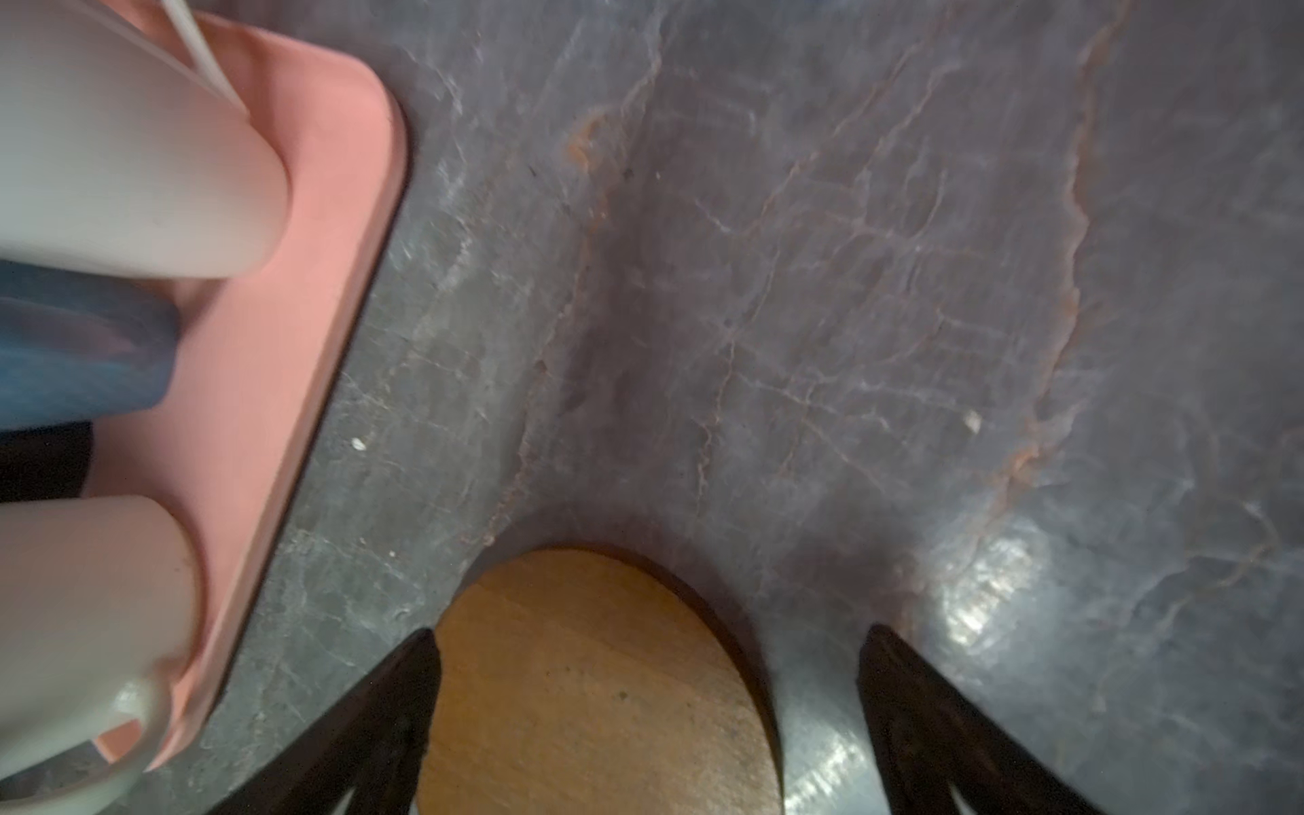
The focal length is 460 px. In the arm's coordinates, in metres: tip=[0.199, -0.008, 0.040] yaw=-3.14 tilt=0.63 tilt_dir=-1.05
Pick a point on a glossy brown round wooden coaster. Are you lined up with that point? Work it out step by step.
Glossy brown round wooden coaster: pixel (593, 705)
Spot straight below the gripper: (674, 609)
Offset right in the image ~ -0.023 m
Offset up in the image ~ -0.027 m
Image right, in the arm's axes = (cos(yaw), sin(yaw)) = (cos(-3.14), sin(-3.14)) = (-1.000, -0.002)
Image up, in the arm's axes = (-sin(yaw), cos(yaw)) = (0.002, -1.000)
Move = offset right * image right + offset up * image up = -0.023 * (-1.000, -0.002) + (-0.027) * (0.002, -1.000) = (0.023, 0.027) m
Goal = tip + move = (0.199, -0.008) + (0.023, 0.027) = (0.222, 0.019) m
Distance to move = sqrt(0.023**2 + 0.027**2) = 0.035 m
Lined up (within 0.02 m)? 0.035 >= 0.02, so no
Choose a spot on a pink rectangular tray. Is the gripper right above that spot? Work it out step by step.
Pink rectangular tray: pixel (282, 318)
Spot straight below the gripper: (674, 609)
Offset right in the image ~ -0.160 m
Offset up in the image ~ 0.085 m
Image right, in the arm's axes = (cos(yaw), sin(yaw)) = (cos(-3.14), sin(-3.14)) = (-1.000, -0.002)
Image up, in the arm's axes = (-sin(yaw), cos(yaw)) = (0.002, -1.000)
Move = offset right * image right + offset up * image up = -0.160 * (-1.000, -0.002) + 0.085 * (0.002, -1.000) = (0.160, -0.085) m
Goal = tip + move = (0.199, -0.008) + (0.160, -0.085) = (0.359, -0.093) m
Distance to move = sqrt(0.160**2 + (-0.085)**2) = 0.181 m
Lined up (within 0.02 m)? 0.181 >= 0.02, so no
